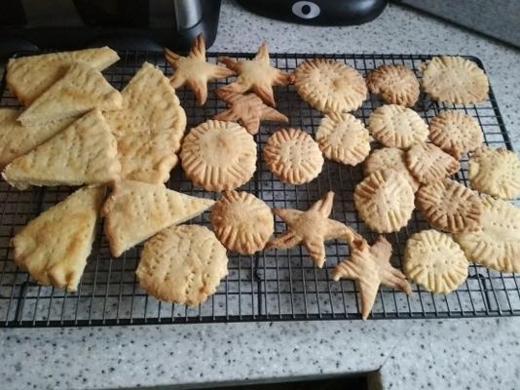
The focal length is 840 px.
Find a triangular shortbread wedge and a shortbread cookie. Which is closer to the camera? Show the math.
Triangular shortbread wedge: at (51, 70), depth: about 80.5 cm
Shortbread cookie: at (145, 213), depth: about 73.0 cm
Depths: 73.0 < 80.5
Answer: shortbread cookie
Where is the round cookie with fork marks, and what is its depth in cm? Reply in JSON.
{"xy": [182, 264], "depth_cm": 70.8}
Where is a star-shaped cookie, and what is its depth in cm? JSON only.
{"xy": [313, 229], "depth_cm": 73.0}
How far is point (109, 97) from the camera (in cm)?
78.1
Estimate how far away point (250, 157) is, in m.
0.773
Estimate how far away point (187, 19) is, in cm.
82.7
